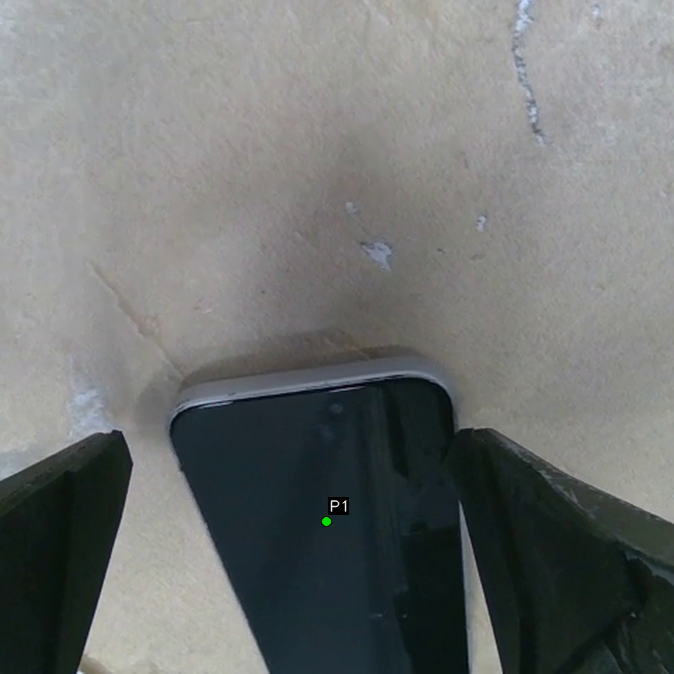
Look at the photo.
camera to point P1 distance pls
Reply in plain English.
Close to 16 cm.
